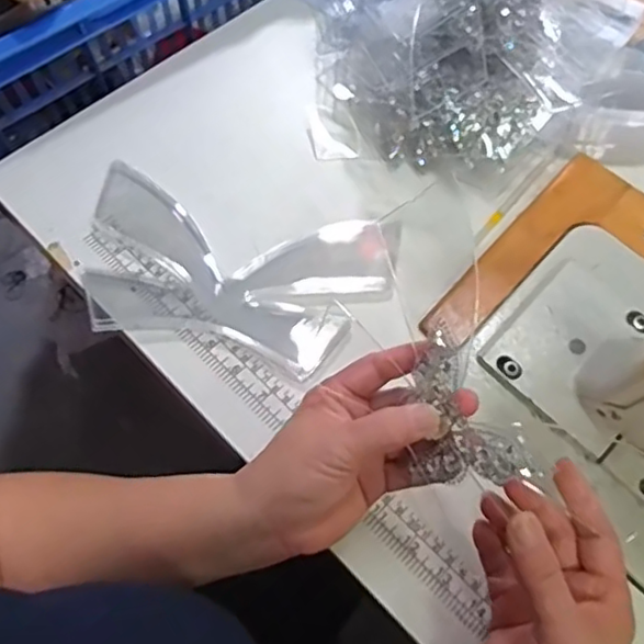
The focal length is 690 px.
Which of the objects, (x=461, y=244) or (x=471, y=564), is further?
(x=461, y=244)

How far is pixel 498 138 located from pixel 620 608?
0.309 meters

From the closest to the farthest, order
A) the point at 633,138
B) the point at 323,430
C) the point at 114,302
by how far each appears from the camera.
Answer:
1. the point at 323,430
2. the point at 114,302
3. the point at 633,138

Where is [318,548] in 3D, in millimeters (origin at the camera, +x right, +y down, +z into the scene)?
(-1, 119, 383)

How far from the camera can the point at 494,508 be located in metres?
0.370

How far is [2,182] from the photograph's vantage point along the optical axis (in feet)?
1.762

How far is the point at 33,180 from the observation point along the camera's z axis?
1.776ft

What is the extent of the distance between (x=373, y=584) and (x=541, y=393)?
6.25 inches

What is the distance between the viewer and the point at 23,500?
1.355 feet

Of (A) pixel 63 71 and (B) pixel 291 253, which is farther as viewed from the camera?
(A) pixel 63 71

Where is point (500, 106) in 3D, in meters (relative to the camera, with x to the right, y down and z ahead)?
(0.130, -0.155, 0.481)

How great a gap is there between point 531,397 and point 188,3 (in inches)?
17.81

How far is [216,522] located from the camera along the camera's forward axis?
1.241ft

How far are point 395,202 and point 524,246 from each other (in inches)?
4.08

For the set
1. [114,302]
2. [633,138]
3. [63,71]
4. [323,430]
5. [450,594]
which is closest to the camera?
[323,430]

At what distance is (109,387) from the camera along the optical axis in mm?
1262

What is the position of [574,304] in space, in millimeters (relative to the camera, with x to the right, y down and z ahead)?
(174, -12, 467)

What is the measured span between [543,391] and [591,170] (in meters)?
0.178

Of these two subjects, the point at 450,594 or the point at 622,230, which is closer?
the point at 450,594

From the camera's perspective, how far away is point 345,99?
22.04 inches

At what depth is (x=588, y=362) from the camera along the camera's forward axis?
452 mm

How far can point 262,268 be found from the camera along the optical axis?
496 mm

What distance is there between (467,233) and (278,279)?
147mm
